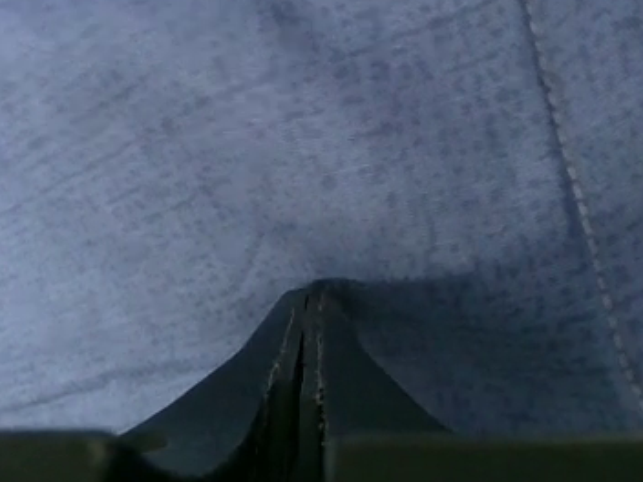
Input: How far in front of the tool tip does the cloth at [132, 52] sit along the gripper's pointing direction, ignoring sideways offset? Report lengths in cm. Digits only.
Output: 4.3
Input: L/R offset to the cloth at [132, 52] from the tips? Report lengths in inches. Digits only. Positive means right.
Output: -1.5
